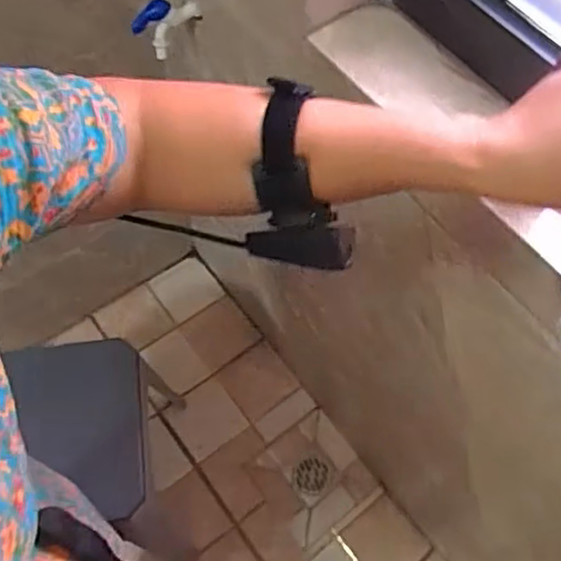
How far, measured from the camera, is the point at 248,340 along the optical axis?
5.057ft

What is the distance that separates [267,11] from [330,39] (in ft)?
0.483

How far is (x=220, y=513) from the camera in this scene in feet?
4.523

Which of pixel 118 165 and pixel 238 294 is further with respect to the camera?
pixel 238 294

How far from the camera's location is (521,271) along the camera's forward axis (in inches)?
23.97

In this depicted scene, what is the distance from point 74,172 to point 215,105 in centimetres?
9.9

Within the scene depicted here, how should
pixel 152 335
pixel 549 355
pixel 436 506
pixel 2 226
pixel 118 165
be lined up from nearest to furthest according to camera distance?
pixel 2 226, pixel 118 165, pixel 549 355, pixel 436 506, pixel 152 335

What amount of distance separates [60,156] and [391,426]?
1.003 m

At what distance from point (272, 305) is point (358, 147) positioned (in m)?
1.079

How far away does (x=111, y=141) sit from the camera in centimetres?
37.3

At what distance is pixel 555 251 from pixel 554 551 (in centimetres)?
51.9

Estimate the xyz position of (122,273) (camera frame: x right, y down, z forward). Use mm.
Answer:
(-349, -17, 1441)

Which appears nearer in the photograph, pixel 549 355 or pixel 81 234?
pixel 549 355

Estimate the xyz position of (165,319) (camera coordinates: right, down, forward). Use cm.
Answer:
(-27.1, 9.2, 155.1)

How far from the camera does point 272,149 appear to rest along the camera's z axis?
387mm

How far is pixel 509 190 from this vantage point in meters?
0.362

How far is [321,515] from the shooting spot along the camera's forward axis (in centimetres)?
138.7

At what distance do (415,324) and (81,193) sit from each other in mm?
614

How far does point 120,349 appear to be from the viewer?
103.0cm

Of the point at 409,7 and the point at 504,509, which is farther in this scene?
the point at 504,509

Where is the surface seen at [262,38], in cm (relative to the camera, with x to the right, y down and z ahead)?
(-2.4, -32.1, 84.0)

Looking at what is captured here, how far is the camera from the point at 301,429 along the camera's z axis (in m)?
1.558

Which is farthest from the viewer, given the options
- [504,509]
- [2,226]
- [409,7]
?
[504,509]
